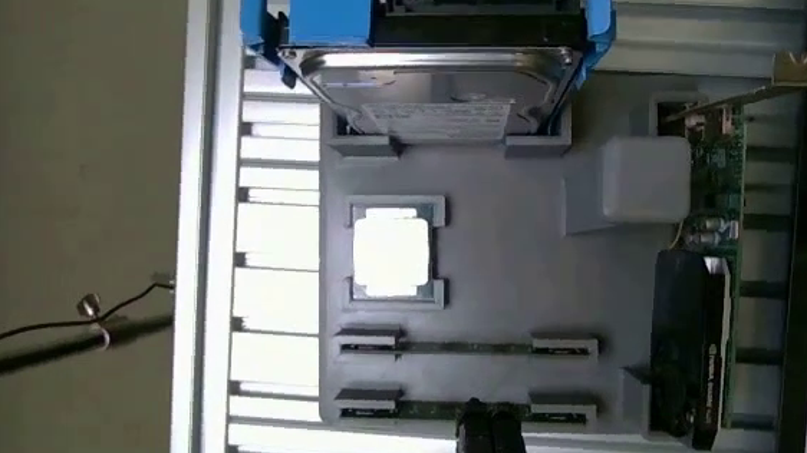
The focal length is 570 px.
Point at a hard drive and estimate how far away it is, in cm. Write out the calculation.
Location: (421, 66)
Endpoints: (271, 61), (593, 64)
Size in pixels = √((593 − 271)² + (64 − 61)²) = 322 px
Real size ≈ 11.1 cm
Distance from the camera = focal length × real size ÷ size in pixels = 570 × 11.1 ÷ 322 = 19.6 cm
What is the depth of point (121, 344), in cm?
56.5
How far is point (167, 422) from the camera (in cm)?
123.2
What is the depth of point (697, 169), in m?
0.28
